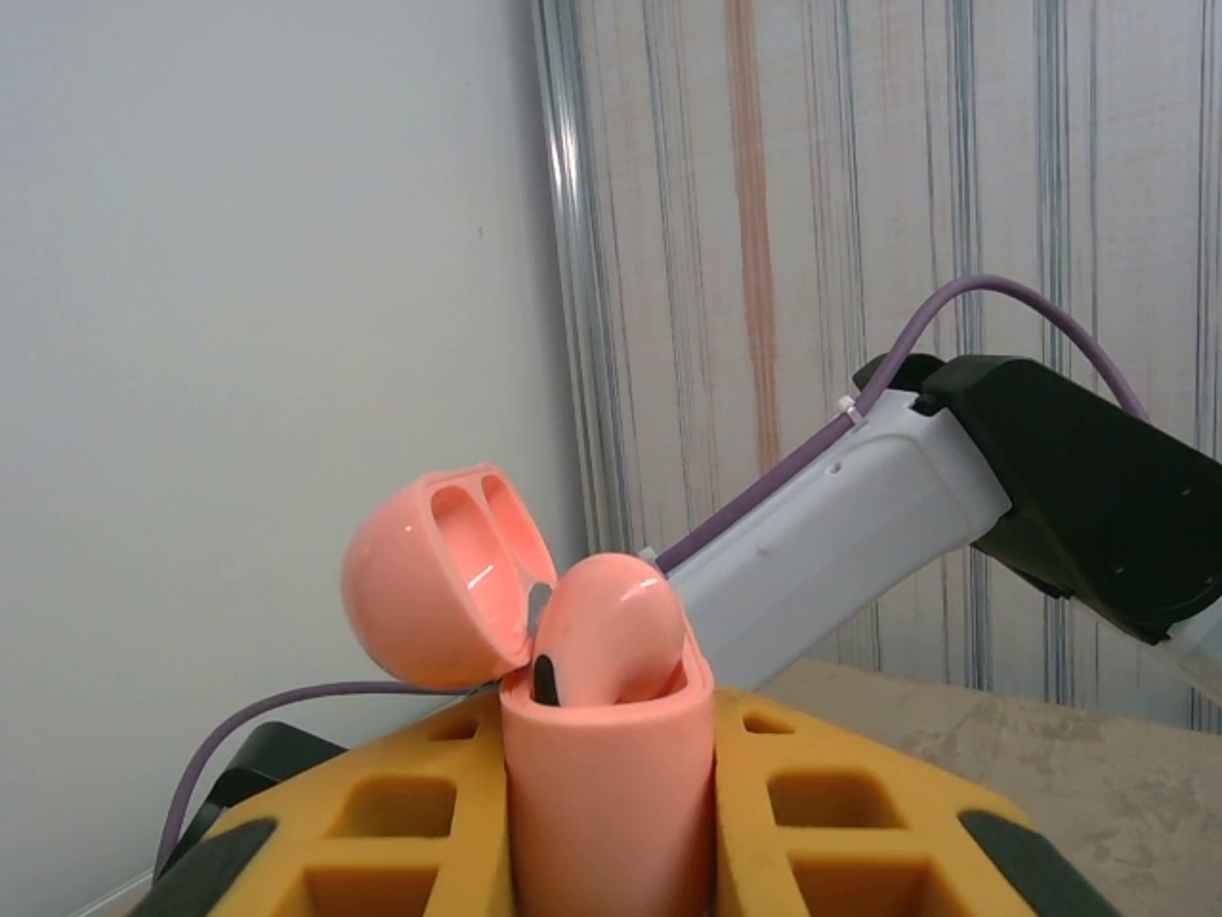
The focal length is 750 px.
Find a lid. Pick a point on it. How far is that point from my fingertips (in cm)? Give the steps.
Where the fingertips would meet: pixel (620, 735), depth ≈ 9.3 cm
Lid: pixel (443, 568), depth ≈ 7.3 cm
Forward = object depth - fingertip depth = 7.3 - 9.3 = -2.0 cm
Right of the fingertips ≈ -1.8 cm
Down from the fingertips ≈ -2.4 cm
Straight-line distance = √(forward² + right² + down²) = √((-2.0)² + (-1.8)² + (-2.4)²) = 3.6 cm
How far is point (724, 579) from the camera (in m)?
0.271
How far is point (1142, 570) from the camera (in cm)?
26.0
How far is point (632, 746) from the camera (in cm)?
6.5
